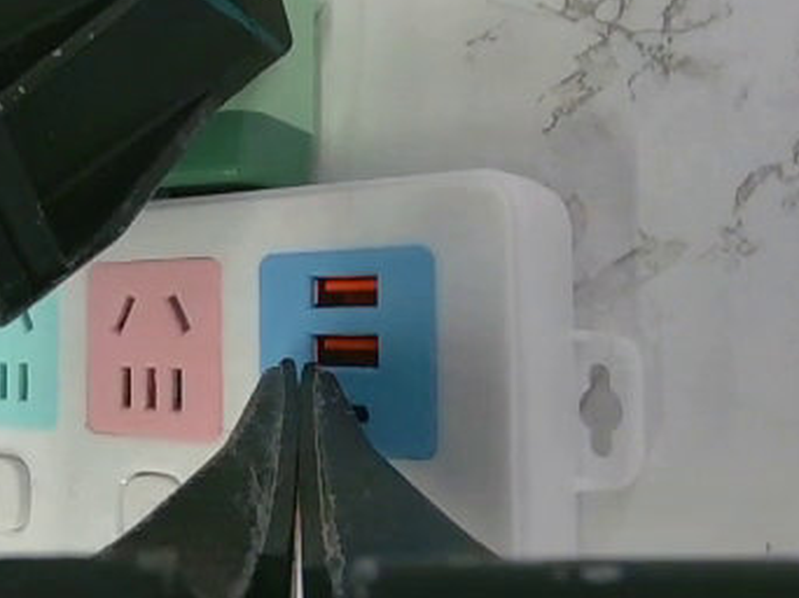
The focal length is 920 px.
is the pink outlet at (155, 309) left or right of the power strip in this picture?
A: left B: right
B
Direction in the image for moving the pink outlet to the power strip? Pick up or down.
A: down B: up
A
